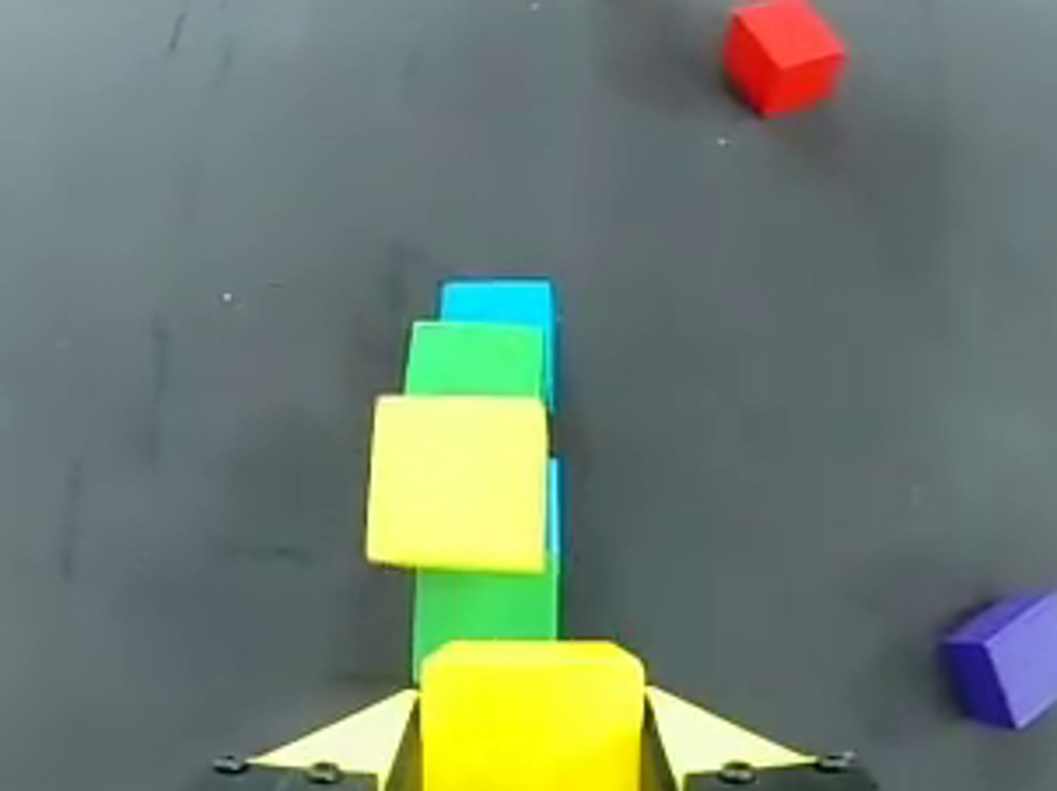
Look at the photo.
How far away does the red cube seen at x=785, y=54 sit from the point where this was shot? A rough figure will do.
22 centimetres
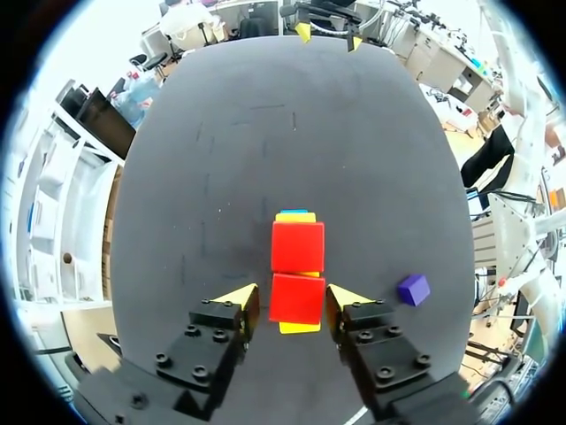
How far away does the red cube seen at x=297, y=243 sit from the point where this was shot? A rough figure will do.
11 centimetres
